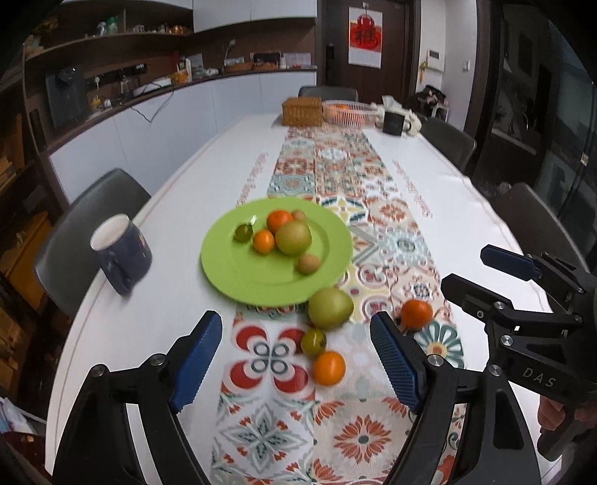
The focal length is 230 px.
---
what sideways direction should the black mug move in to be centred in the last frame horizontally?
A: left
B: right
B: right
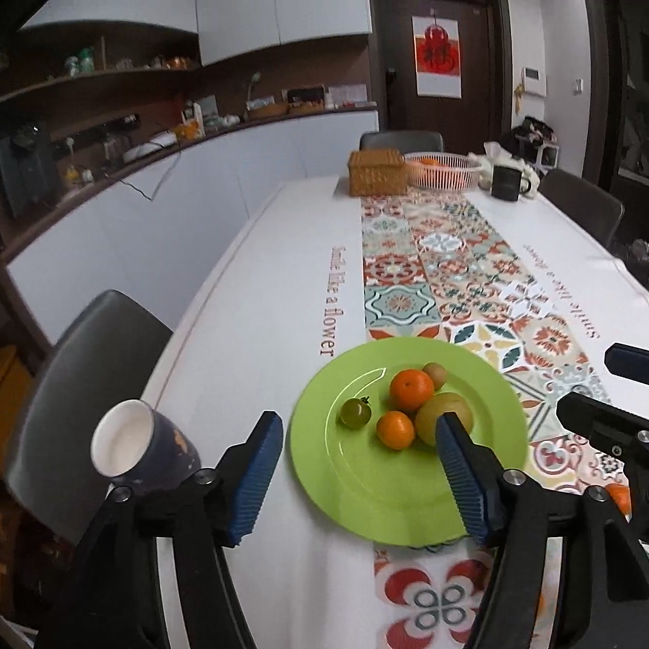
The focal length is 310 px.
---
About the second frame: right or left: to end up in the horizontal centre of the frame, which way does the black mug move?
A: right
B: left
B: left
